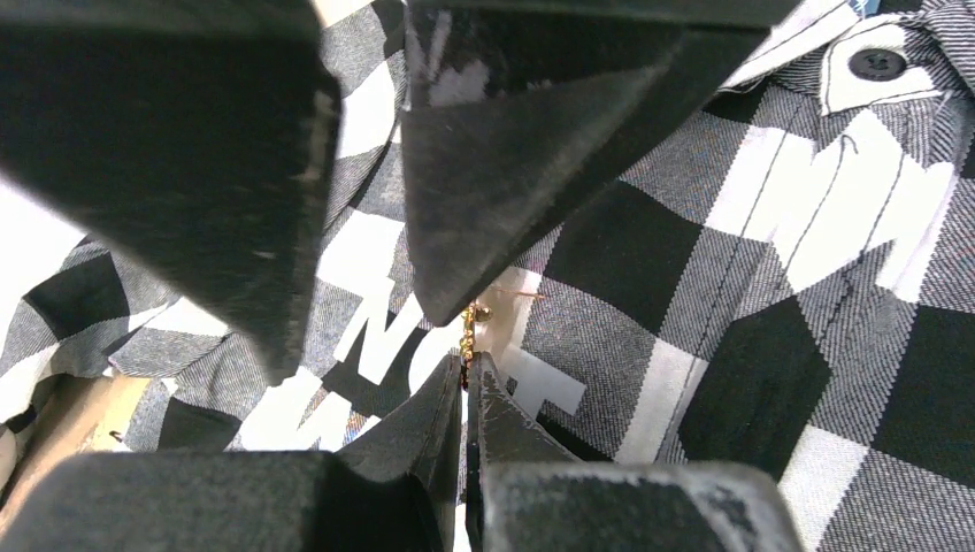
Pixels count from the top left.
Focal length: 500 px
In a 1x2 grid whose cells are indexed by increasing x, which cell contains the fabric near <746, 332>, column 0 or column 1?

column 1

If this photo were printed as a transparency, would the black button near <875, 63> appear on the left or right when viewed face-up?

right

